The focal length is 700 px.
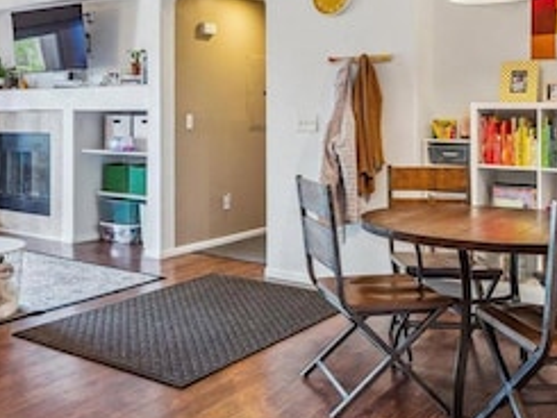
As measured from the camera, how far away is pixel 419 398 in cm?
300

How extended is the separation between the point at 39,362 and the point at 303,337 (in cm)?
137

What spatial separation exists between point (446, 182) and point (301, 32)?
5.81ft

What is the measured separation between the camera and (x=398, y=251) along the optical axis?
450cm

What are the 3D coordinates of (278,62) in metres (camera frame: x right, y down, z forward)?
(-0.01, -1.07, 5.02)

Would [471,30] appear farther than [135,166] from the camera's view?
No

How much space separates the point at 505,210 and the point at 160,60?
3.20m

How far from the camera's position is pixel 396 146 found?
4634 millimetres

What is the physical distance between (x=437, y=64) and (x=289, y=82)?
1018mm

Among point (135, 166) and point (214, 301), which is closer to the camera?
point (214, 301)

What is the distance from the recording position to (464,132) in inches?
178

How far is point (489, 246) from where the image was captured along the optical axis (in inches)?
96.2

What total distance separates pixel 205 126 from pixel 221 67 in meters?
0.59

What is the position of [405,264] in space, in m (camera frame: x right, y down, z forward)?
(0.62, 0.27, 3.62)

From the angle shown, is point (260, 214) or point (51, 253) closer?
point (51, 253)

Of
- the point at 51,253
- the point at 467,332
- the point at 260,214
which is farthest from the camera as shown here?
the point at 260,214

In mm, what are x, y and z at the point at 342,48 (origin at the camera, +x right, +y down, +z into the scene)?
(419, -1100, 4742)

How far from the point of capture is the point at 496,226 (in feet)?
9.27

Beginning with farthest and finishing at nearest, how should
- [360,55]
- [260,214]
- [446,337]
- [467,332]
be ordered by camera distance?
[260,214]
[360,55]
[446,337]
[467,332]

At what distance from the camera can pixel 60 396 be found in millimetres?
2878

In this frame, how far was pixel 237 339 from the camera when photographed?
12.1 ft

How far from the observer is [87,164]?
21.2ft

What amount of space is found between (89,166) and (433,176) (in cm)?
381
